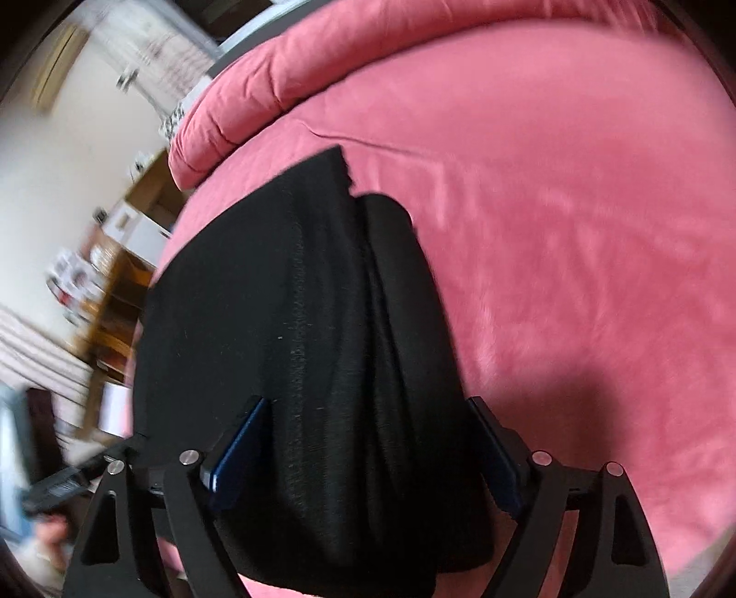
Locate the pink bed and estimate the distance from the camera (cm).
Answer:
(575, 276), 10.1cm
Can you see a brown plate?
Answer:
no
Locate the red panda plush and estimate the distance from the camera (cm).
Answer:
can't see any red panda plush
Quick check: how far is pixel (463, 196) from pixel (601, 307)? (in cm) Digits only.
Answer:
9.9
